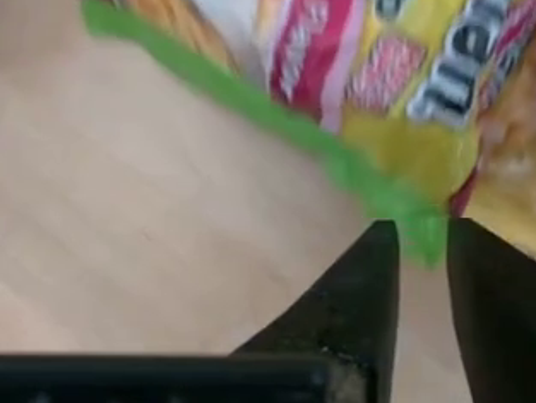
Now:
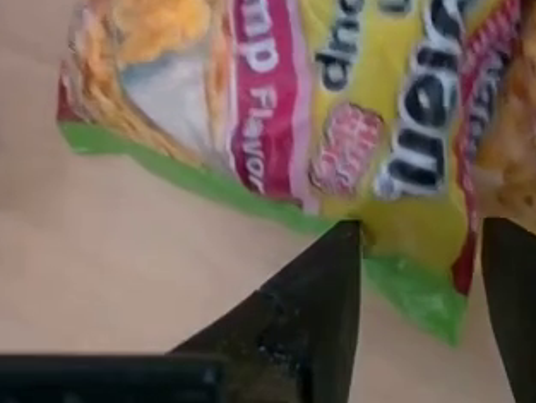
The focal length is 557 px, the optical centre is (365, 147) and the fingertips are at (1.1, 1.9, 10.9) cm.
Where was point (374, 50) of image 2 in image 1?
out of view
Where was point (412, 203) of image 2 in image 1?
[436, 129]
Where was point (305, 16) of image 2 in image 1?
out of view
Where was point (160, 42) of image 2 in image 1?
out of view
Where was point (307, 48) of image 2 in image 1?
out of view
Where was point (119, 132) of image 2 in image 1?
[146, 16]
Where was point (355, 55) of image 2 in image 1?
out of view
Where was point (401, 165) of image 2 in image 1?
[436, 93]
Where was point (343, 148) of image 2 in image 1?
[383, 70]
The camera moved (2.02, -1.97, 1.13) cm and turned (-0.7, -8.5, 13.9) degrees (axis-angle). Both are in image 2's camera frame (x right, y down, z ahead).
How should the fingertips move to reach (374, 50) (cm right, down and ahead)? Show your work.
In image 1: out of view, so can't triangulate
Estimated depth ≈ 9.9 cm
Right of the camera = (x - centre x) * depth / focal length = (374 - 365) * 9.9 / 557 = 0.2 cm
Down from the camera = (y - centre y) * depth / focal length = (50 - 147) * 9.9 / 557 = -1.7 cm
From the fingertips = (right, down, depth) - fingertips = (0.2, -1.7, 9.9) - (1.1, 1.9, 10.9) = (-0.9, -3.6, -1.0) cm
Would the fingertips close on that exact spot? no
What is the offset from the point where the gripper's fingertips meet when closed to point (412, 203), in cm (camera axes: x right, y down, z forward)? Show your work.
In image 1: (436, 129)
Lens distortion: small
Without the rotation = (436, 129) rotated by (0.7, 8.5, -13.9) degrees = (514, 94)
Disparity in y = 94 - 203 = -109 px
Pixels from centre = 94 - 147 = -53 px
Depth = (focal length * move down - pixels from centre * move ahead) / disparity = (557 * (-1.97) - (-53) * 1.13) / (-109) = (-1097.29 - (-59.89)) / (-109) = -1037.4 / (-109) = 9.5 cm
Right of the camera = (x - centre x) * depth / focal length = (412 - 365) * 9.5 / 557 = 0.8 cm
Down from the camera = (y - centre y) * depth / focal length = (203 - 147) * 9.5 / 557 = 1.0 cm
From the fingertips = (right, down, depth) - fingertips = (0.8, 1.0, 9.5) - (1.1, 1.9, 10.9) = (-0.3, -0.9, -1.4) cm
Would the fingertips close on that exact spot? maybe
